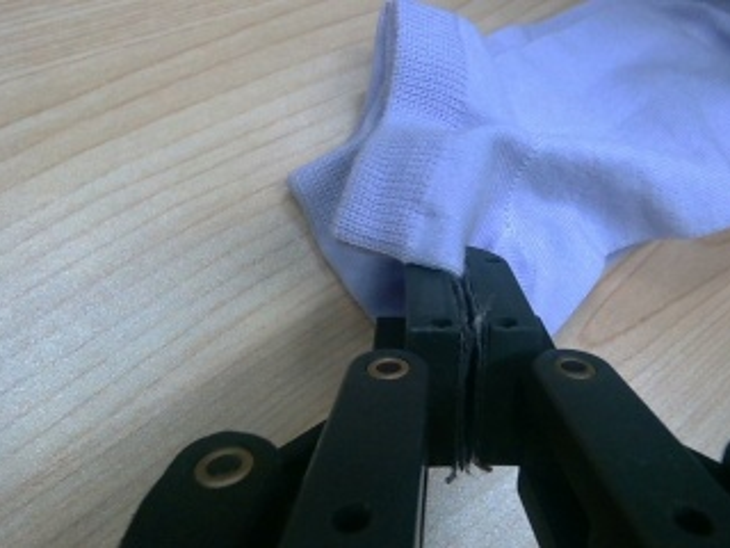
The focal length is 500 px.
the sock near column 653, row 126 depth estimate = 137 millimeters.
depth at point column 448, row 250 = 94 millimeters.
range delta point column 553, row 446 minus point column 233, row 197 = -62 millimeters.
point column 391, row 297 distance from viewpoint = 101 millimeters.
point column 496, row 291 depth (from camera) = 86 millimeters.
